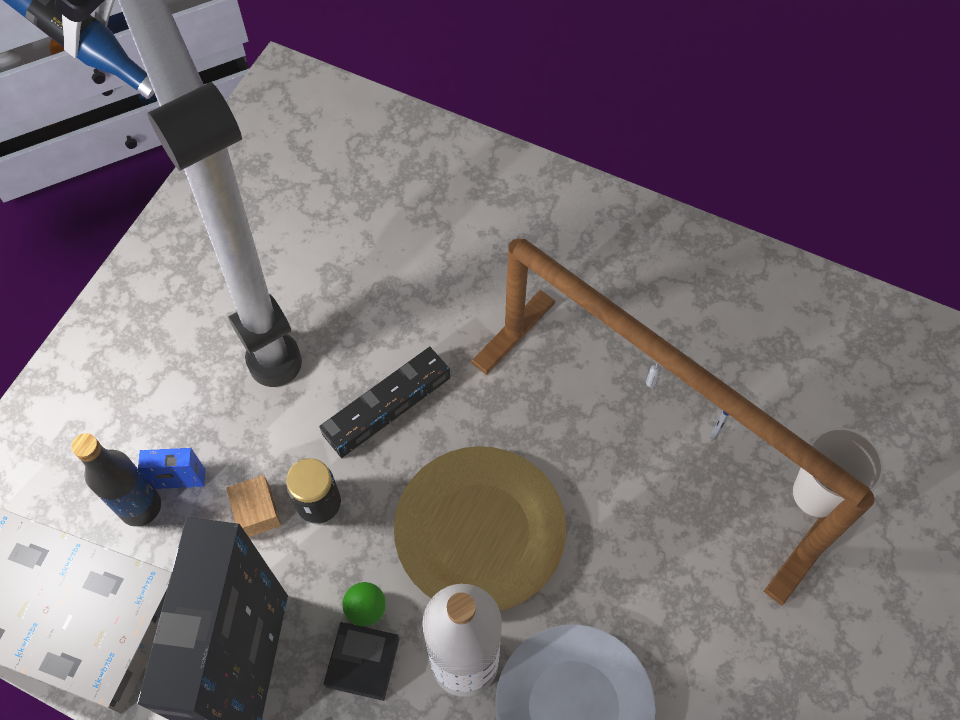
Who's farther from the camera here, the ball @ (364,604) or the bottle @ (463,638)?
the ball

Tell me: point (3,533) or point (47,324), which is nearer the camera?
point (3,533)

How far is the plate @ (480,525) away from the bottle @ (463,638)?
about 0.34 metres

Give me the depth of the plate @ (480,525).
about 1.46 metres

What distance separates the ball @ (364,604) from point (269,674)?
about 0.15 metres

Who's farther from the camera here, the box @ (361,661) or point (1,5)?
point (1,5)

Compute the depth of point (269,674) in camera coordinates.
about 1.37 metres

